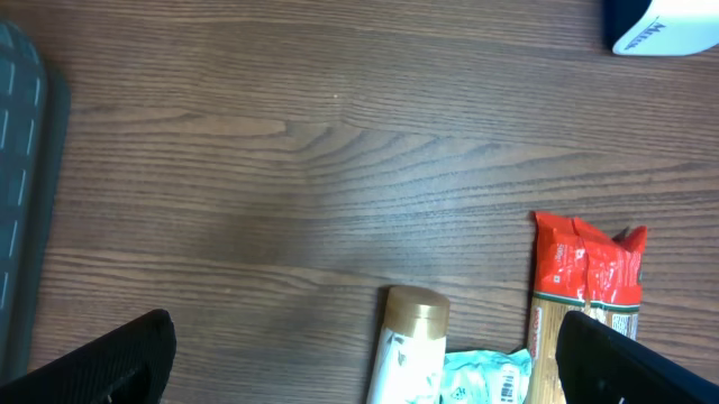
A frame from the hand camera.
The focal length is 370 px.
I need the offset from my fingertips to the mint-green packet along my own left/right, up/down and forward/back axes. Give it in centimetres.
Go 9.8 cm to the right, 17.2 cm down and 12.3 cm forward.

